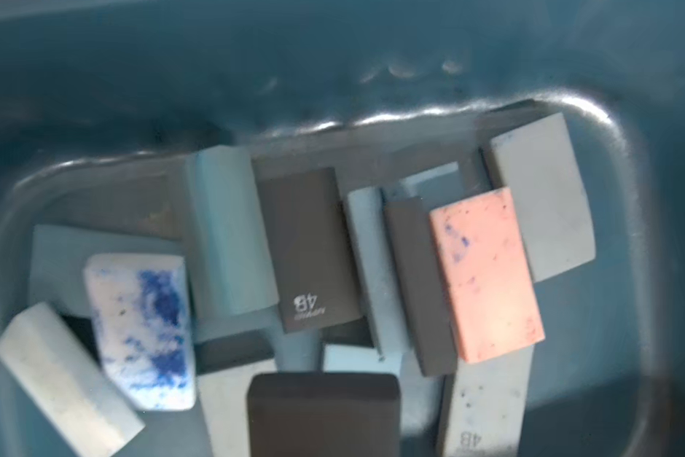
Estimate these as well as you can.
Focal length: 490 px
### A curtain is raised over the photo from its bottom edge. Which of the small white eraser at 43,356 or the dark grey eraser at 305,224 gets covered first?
The small white eraser.

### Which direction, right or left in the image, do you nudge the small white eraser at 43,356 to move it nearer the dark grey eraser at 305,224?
Right.

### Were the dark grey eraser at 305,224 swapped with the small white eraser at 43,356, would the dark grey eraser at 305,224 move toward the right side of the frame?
No.

